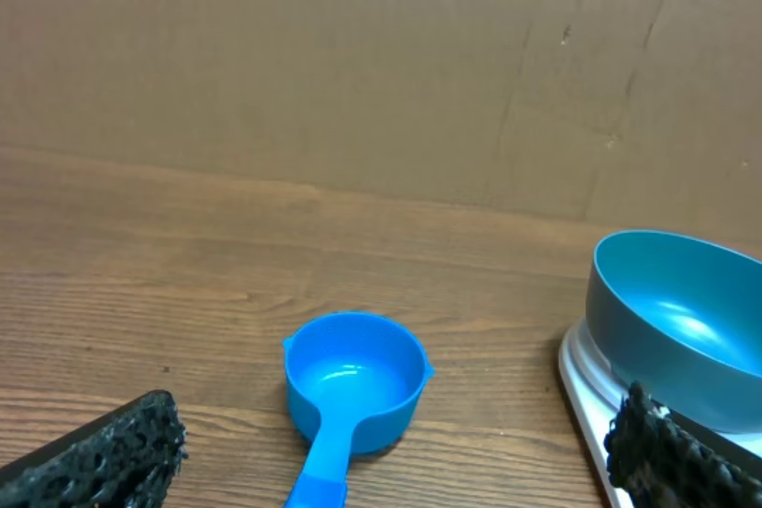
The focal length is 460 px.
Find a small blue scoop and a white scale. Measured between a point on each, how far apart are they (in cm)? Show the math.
Small blue scoop: pixel (359, 371), depth ≈ 31.8 cm
White scale: pixel (594, 390), depth ≈ 31.6 cm
Difference in the image plane ≈ 16.4 cm
Depth difference = 31.8 - 31.6 = 0.2 cm
Straight-line distance = √(difference in the image plane² + depth difference²) = √(16.4² + 0.2²) = 16.4 cm
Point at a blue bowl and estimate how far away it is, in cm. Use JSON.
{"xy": [733, 340], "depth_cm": 35.5}
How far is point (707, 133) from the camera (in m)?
0.59
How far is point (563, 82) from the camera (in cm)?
56.0
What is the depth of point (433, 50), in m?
0.54
